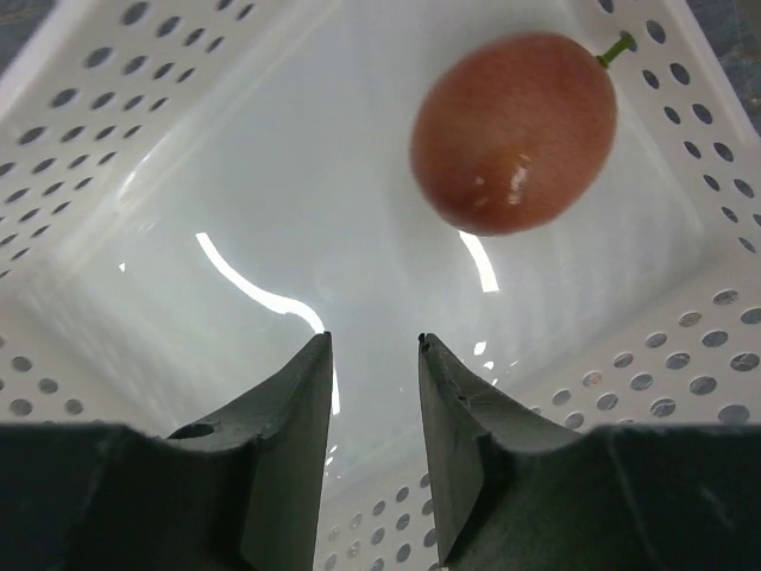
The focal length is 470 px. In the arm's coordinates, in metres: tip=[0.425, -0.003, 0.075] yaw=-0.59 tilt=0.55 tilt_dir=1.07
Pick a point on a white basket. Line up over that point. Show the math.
White basket: pixel (151, 303)
Spot straight below the gripper: (382, 279)
Offset right in the picture: about -0.110 m
Offset up in the picture: about -0.014 m
Picture right, in the arm's axes = (cos(yaw), sin(yaw)) = (cos(-0.59), sin(-0.59)) = (0.831, -0.556)
Picture up, in the arm's axes = (-sin(yaw), cos(yaw)) = (0.556, 0.831)
Move = offset right * picture right + offset up * picture up = -0.110 * (0.831, -0.556) + (-0.014) * (0.556, 0.831) = (-0.099, 0.050) m
Goal = tip + move = (0.425, -0.003) + (-0.099, 0.050) = (0.326, 0.047) m
Length of the move = sqrt((-0.099)^2 + 0.050^2) = 0.111 m
Lined up to begin with (within 0.02 m)? 0.111 >= 0.02, so no
